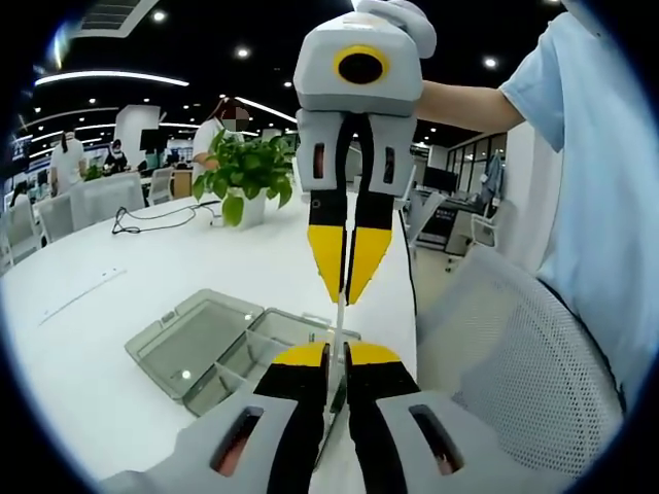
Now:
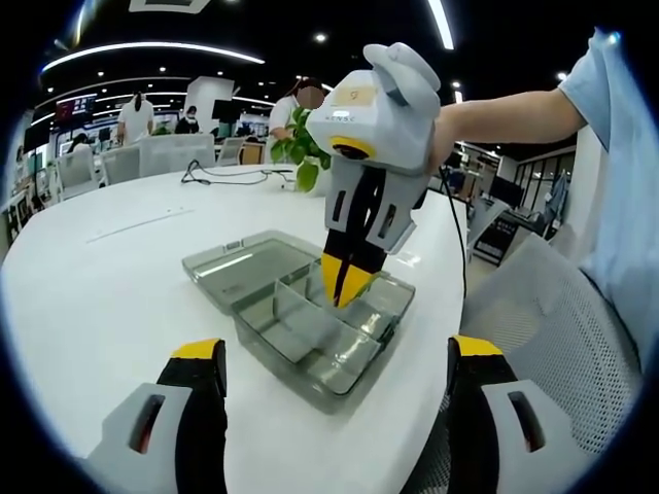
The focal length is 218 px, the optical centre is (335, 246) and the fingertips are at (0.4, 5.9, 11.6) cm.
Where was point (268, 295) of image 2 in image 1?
[213, 376]
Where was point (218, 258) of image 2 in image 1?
[158, 335]
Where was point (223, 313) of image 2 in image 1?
[178, 403]
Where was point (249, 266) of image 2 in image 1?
[188, 340]
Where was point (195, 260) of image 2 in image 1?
[136, 343]
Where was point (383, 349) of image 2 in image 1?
[336, 418]
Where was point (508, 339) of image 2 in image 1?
[465, 356]
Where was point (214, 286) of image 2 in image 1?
[162, 372]
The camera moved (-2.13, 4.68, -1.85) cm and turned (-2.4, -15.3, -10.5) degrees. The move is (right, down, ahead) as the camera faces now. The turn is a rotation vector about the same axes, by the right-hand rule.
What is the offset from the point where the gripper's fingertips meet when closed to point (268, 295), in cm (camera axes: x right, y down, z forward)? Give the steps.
Same point in image 1: (213, 376)
Lens distortion: too large to triangulate
Depth ≈ 20.1 cm
Right of the camera ≈ -6.5 cm
Down from the camera ≈ 4.8 cm
From the fingertips = (right, down, depth) - fingertips = (-6.5, 4.8, 20.1) - (0.4, 5.9, 11.6) = (-6.9, -1.1, 8.5) cm
If I closed now, would that point be between the fingertips? no
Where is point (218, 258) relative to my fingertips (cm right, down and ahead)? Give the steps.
Same point in image 1: (158, 335)
Lens distortion: too large to triangulate
Depth ≈ 24.7 cm
Right of the camera ≈ -14.7 cm
Down from the camera ≈ 1.6 cm
From the fingertips = (right, down, depth) - fingertips = (-14.7, 1.6, 24.7) - (0.4, 5.9, 11.6) = (-15.1, -4.3, 13.1) cm
If I closed now, would that point be between the fingertips? no
